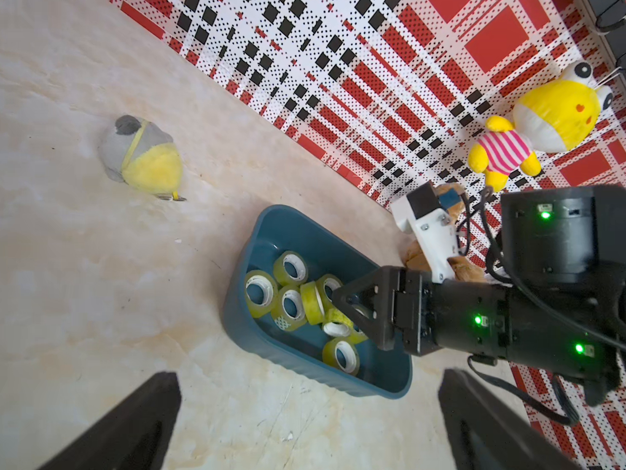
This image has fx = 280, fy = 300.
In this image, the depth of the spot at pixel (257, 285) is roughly 34.4 centimeters.
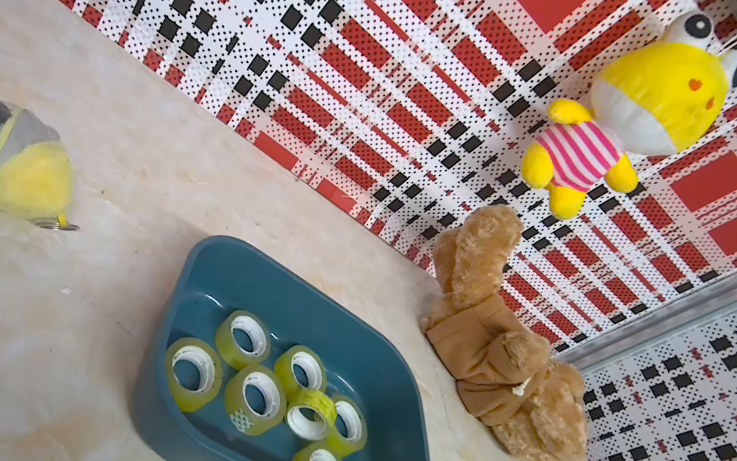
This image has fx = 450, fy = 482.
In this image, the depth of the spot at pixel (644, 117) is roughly 54.4 centimeters.
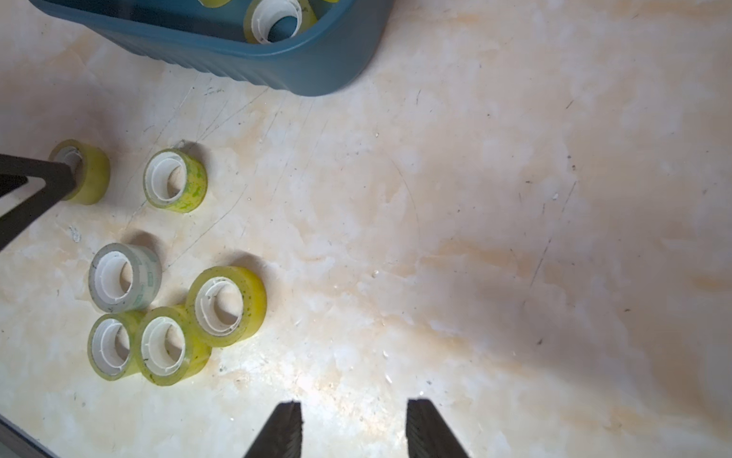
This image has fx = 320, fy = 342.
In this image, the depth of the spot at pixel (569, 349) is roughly 17.2 centimeters.
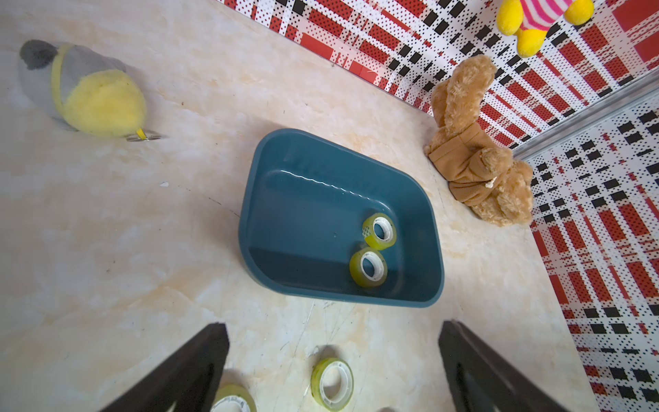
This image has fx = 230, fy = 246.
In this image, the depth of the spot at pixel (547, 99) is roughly 58.7 centimeters.
